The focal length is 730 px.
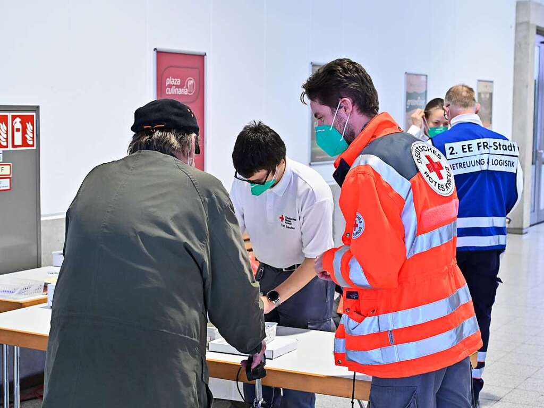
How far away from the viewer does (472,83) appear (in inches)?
436

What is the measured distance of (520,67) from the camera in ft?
39.0

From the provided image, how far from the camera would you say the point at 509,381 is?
4.81 m

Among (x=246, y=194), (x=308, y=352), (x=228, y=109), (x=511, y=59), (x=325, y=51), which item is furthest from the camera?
(x=511, y=59)

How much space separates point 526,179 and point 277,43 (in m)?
6.61

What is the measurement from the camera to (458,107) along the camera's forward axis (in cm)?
455

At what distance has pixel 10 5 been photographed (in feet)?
14.3

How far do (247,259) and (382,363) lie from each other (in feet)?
1.72

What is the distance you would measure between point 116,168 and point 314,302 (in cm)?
156

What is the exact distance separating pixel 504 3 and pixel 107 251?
36.1ft

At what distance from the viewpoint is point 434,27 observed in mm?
9664

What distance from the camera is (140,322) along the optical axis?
71.7 inches

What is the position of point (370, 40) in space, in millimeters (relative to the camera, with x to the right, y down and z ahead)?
(1113, -1844, 8234)

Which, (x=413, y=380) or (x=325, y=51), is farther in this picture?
(x=325, y=51)

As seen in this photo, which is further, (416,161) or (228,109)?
(228,109)

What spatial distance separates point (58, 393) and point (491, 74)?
10787mm

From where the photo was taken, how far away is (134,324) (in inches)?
71.6

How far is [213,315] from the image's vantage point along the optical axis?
79.0 inches

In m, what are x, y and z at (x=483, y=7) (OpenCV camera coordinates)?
(3.18, -2.95, 10.97)

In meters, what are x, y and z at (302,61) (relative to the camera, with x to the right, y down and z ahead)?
(0.29, -1.39, 7.10)

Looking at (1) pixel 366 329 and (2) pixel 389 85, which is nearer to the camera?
(1) pixel 366 329

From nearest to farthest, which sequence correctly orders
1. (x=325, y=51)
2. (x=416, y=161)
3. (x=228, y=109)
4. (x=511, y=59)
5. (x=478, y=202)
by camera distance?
(x=416, y=161)
(x=478, y=202)
(x=228, y=109)
(x=325, y=51)
(x=511, y=59)

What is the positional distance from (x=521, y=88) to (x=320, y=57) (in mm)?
5764
